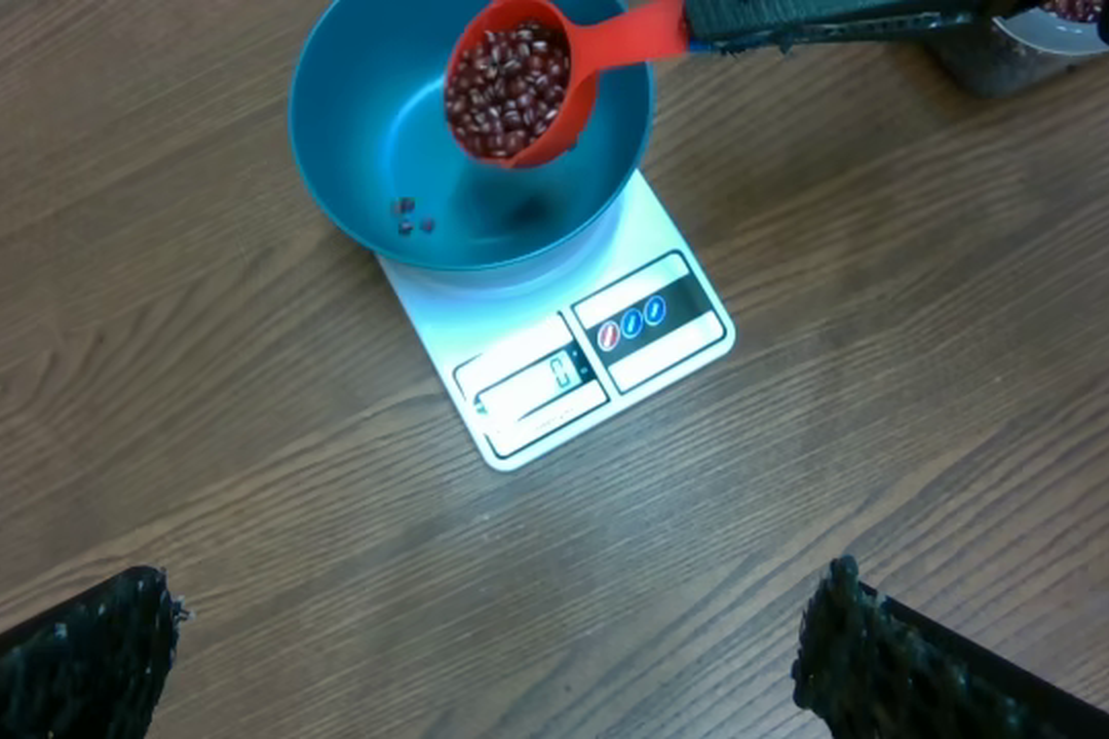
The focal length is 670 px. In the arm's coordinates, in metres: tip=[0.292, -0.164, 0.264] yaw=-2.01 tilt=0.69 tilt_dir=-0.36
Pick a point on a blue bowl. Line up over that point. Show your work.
Blue bowl: pixel (356, 124)
Going straight down, the gripper lands at: (528, 550)
Error right in the image ≈ -0.087 m
Error up in the image ≈ 0.216 m
Image right, in the arm's axes = (cos(yaw), sin(yaw)) = (cos(-2.01), sin(-2.01)) = (-0.425, -0.905)
Image up, in the arm's axes = (-sin(yaw), cos(yaw)) = (0.905, -0.425)
Move = error right × image right + error up × image up = -0.087 × (-0.425, -0.905) + 0.216 × (0.905, -0.425) = (0.232, -0.013) m
Target = tip + move = (0.292, -0.164) + (0.232, -0.013) = (0.524, -0.177) m
Distance to move = √(0.232² + (-0.013)²) = 0.232 m
Lined up before moving (within 0.02 m)? 0.232 ≥ 0.02, so no
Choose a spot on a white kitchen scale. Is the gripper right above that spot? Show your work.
White kitchen scale: pixel (438, 317)
Going straight down, the gripper lands at: (528, 550)
Error right in the image ≈ -0.048 m
Error up in the image ≈ 0.123 m
Image right, in the arm's axes = (cos(yaw), sin(yaw)) = (cos(-2.01), sin(-2.01)) = (-0.425, -0.905)
Image up, in the arm's axes = (-sin(yaw), cos(yaw)) = (0.905, -0.425)
Move = error right × image right + error up × image up = -0.048 × (-0.425, -0.905) + 0.123 × (0.905, -0.425) = (0.132, -0.009) m
Target = tip + move = (0.292, -0.164) + (0.132, -0.009) = (0.424, -0.173) m
Distance to move = √(0.132² + (-0.009)²) = 0.132 m
Lined up (within 0.02 m)? 0.132 ≥ 0.02, so no
